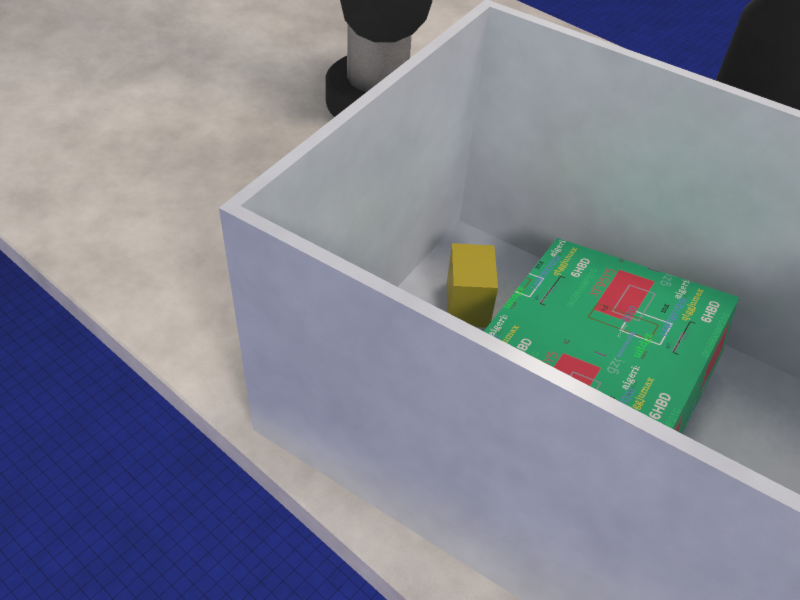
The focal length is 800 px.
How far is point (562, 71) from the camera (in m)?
0.605
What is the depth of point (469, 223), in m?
0.761
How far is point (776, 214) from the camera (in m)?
0.578
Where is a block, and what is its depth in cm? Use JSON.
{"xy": [472, 283], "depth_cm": 64.3}
